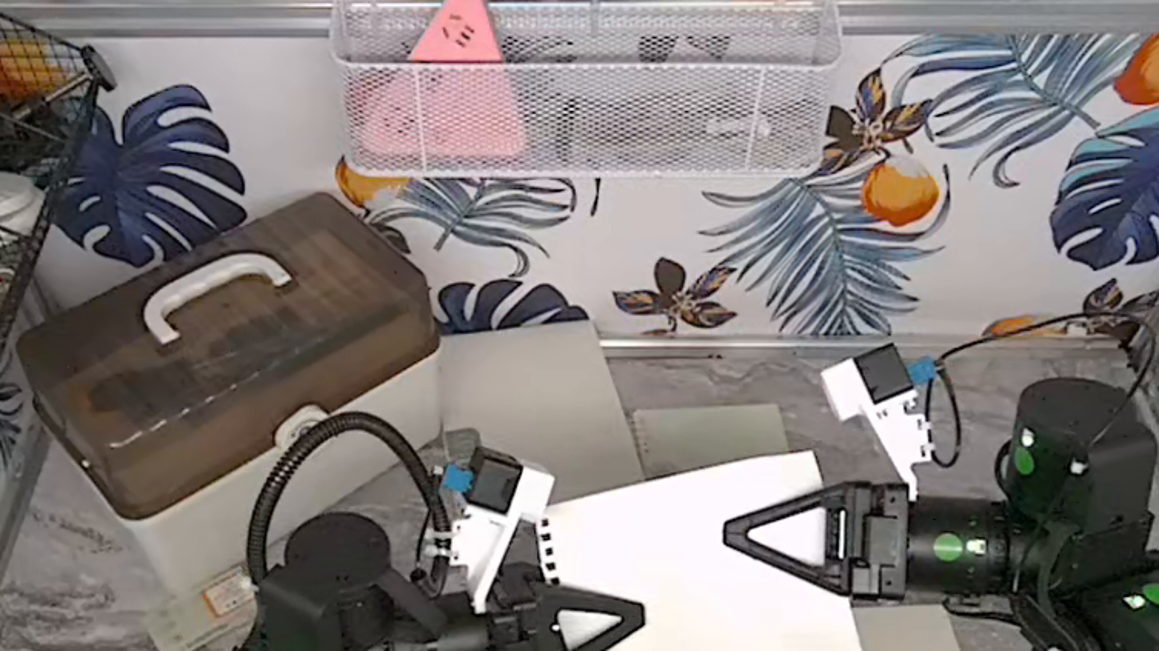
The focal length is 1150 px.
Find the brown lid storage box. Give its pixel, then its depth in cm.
(167, 379), 98.4 cm
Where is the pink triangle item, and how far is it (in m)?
(454, 79), 0.934 m
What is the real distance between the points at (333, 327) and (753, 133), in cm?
38.1
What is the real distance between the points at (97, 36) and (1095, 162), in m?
0.907
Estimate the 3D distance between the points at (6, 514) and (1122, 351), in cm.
119.5
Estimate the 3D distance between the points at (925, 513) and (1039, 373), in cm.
66.4
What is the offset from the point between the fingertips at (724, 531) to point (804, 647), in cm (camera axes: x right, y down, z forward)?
4.7, 6.8, -0.6
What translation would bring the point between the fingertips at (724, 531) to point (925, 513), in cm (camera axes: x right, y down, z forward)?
10.7, -1.2, -4.2
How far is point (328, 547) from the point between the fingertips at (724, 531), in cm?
23.5
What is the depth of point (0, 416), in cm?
116.9
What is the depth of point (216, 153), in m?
1.097
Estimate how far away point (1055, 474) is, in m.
0.593
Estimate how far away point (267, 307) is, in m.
0.976
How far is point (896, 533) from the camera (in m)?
0.622
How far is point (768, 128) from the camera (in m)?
0.914
